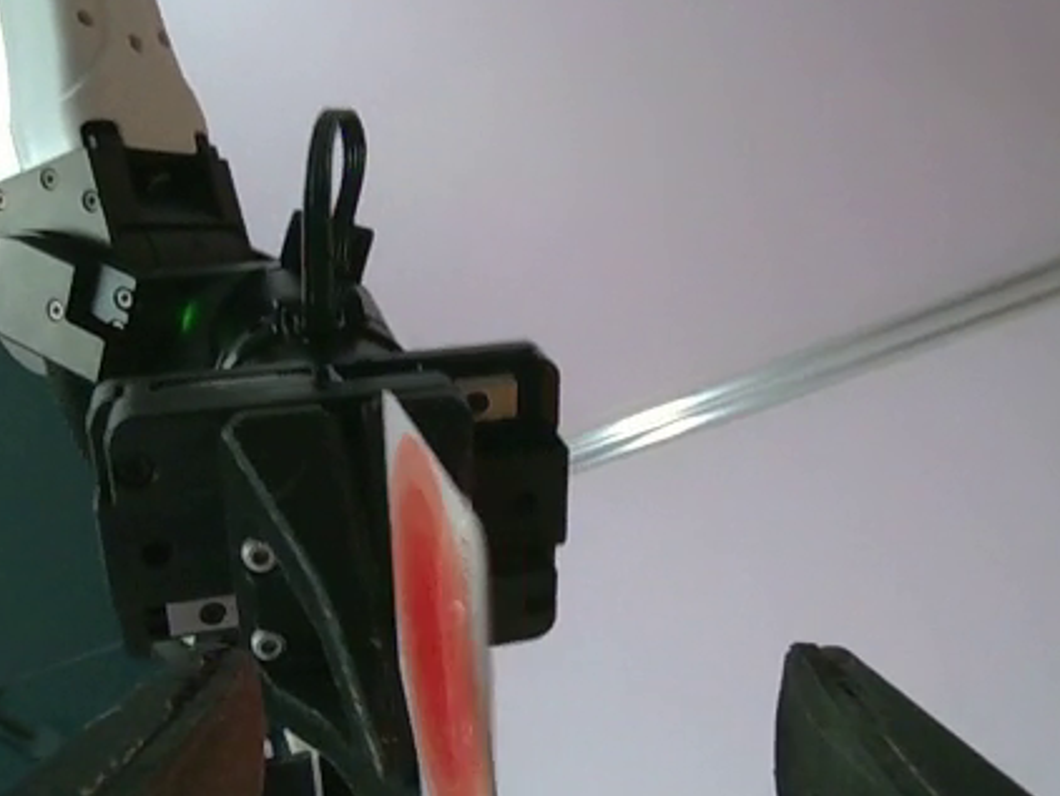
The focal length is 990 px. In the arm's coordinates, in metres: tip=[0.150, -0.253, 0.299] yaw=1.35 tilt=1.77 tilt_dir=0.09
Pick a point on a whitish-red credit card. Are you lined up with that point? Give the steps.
Whitish-red credit card: at (440, 558)
Where the gripper would land if lowered straight down: (521, 700)
Error right in the picture ≈ -0.002 m
Error up in the picture ≈ -0.018 m (as if seen from straight overhead; perspective puts the point's pixel above the landing spot)
Picture right, in the arm's axes = (cos(yaw), sin(yaw)) = (cos(1.35), sin(1.35)) = (0.219, 0.976)
Picture up, in the arm's axes = (-sin(yaw), cos(yaw)) = (-0.976, 0.219)
Move = error right × picture right + error up × picture up = -0.002 × (0.219, 0.976) + (-0.018) × (-0.976, 0.219) = (0.017, -0.006) m
New position = tip + move = (0.150, -0.253) + (0.017, -0.006) = (0.167, -0.259) m
Distance to move = √(0.017² + (-0.006)²) = 0.018 m
Lined up (within 0.02 m)? 0.018 < 0.02, so yes
